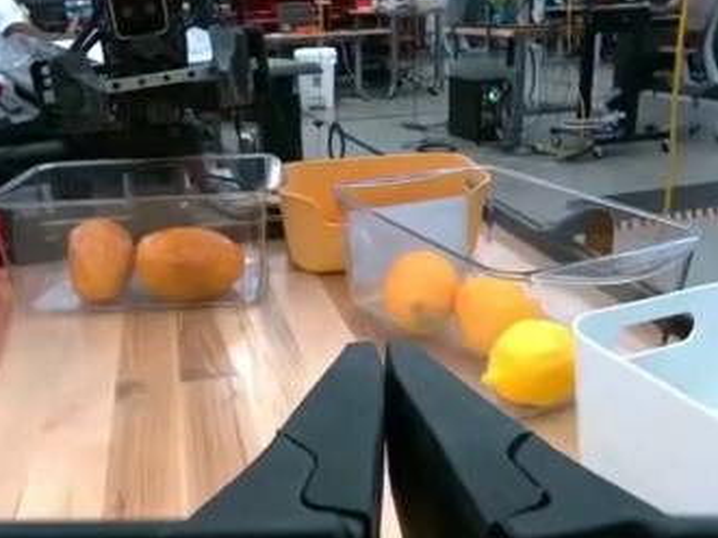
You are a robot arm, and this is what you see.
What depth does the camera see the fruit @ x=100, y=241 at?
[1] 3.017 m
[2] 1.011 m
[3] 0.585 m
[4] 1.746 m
[3] 0.585 m
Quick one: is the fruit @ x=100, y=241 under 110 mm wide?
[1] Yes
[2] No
[1] Yes
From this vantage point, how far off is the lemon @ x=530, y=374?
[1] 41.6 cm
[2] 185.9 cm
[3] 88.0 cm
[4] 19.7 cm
[1] 41.6 cm
